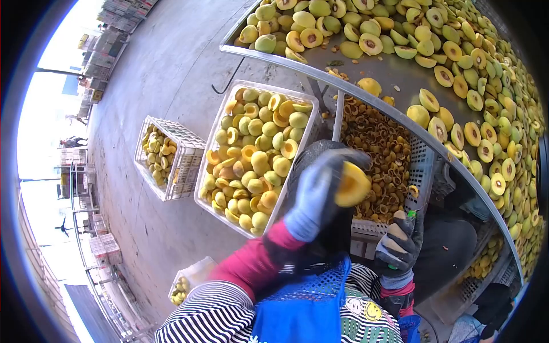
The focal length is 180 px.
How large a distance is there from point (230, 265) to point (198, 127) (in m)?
0.99

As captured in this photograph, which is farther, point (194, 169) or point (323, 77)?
point (194, 169)

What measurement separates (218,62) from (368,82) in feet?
3.39

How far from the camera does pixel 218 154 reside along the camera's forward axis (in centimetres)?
64.8

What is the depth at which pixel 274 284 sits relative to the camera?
0.946 ft

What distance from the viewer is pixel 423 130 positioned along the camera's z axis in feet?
0.84

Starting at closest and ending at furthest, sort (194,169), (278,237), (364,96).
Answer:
(278,237) < (364,96) < (194,169)

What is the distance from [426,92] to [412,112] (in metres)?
0.08

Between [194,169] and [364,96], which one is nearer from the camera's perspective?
[364,96]

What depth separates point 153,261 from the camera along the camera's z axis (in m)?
1.31

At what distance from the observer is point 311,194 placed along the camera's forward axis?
224 mm

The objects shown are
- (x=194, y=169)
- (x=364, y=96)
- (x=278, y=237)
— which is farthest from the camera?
(x=194, y=169)

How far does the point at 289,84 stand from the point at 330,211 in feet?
2.48

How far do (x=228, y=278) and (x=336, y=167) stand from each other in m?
0.27

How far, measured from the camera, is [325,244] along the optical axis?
288 millimetres

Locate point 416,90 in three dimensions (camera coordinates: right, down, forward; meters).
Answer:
(0.330, -0.211, 0.299)

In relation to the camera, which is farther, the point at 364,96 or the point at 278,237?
the point at 364,96

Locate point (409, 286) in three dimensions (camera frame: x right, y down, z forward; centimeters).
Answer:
(24.6, 21.5, 22.2)

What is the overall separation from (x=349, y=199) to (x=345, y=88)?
22.2 cm

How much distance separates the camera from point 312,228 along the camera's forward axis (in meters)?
0.24

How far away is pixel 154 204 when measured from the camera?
1.22m

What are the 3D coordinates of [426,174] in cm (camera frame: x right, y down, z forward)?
(45.8, -0.7, 42.2)

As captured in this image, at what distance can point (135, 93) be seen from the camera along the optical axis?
1355mm
